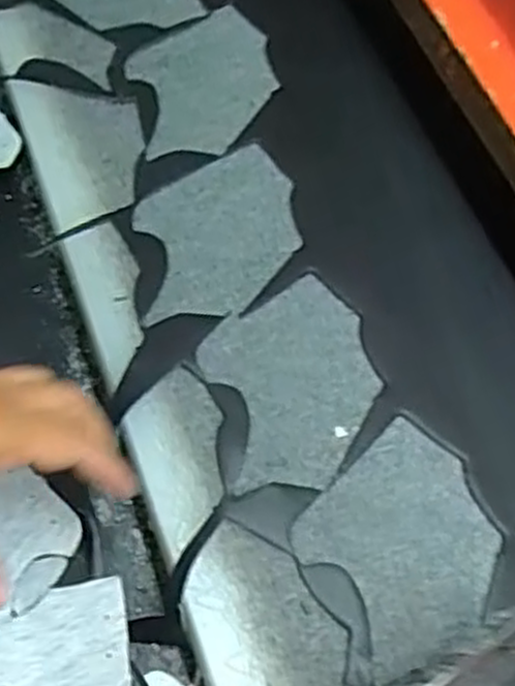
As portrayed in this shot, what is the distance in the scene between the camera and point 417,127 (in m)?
0.603

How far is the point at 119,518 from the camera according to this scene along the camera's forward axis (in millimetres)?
452

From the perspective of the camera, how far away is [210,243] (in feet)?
1.706

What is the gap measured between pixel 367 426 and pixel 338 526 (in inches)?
2.44

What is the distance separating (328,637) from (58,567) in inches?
5.85

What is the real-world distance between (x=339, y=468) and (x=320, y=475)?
0.039 feet

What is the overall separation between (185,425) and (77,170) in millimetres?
188

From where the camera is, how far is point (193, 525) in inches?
16.46

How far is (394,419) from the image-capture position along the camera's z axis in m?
0.470

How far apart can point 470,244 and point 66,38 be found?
0.989 feet

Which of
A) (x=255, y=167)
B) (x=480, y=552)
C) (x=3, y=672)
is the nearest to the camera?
(x=3, y=672)

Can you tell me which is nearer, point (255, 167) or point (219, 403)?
point (219, 403)

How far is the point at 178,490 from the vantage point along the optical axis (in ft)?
1.409

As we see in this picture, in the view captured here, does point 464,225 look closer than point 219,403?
No

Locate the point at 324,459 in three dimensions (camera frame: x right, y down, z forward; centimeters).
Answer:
(3.5, 6.5, 45.2)

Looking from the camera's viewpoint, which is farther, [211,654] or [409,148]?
[409,148]

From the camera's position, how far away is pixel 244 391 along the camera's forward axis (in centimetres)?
46.8

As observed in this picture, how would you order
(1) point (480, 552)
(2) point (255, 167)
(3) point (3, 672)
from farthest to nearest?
(2) point (255, 167) > (1) point (480, 552) > (3) point (3, 672)

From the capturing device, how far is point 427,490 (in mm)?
450

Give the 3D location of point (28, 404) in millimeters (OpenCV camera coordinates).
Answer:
(-102, 28, 357)

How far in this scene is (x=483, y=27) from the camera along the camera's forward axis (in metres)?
0.530

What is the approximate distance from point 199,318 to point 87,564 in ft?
0.516

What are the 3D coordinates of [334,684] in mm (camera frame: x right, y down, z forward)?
(38, 167, 388)
